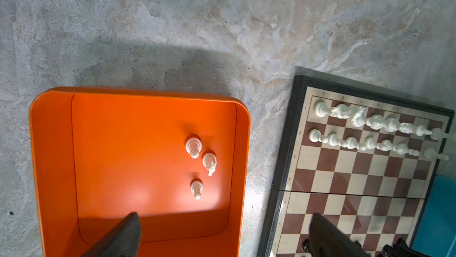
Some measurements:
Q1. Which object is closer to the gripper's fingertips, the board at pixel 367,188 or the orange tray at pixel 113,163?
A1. The orange tray

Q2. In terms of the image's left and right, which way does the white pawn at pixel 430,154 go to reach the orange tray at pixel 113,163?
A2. Left

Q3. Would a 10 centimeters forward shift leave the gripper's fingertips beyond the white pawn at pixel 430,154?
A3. Nope

